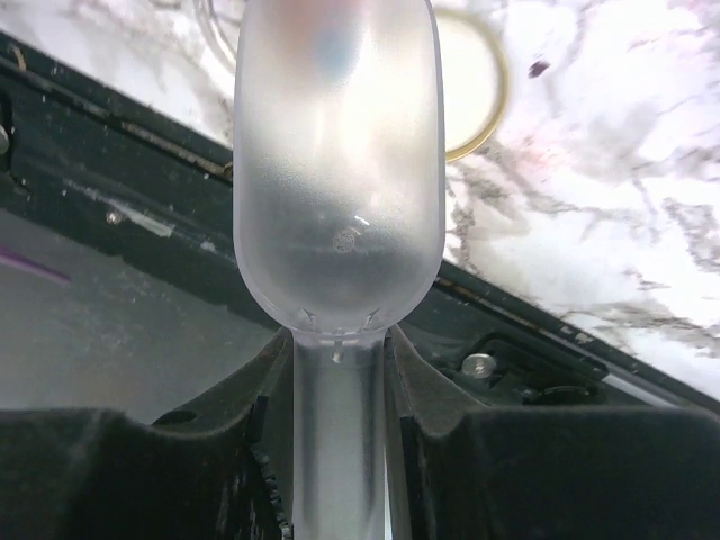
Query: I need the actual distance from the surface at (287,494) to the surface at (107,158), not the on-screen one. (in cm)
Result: 32.7 centimeters
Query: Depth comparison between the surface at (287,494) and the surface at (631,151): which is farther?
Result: the surface at (631,151)
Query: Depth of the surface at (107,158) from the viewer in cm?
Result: 33.3 centimeters
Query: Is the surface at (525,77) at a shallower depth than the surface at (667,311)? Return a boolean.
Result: true
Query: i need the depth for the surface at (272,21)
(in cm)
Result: 12.1 centimeters
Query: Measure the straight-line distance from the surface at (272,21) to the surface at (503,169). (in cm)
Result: 20.0 centimeters
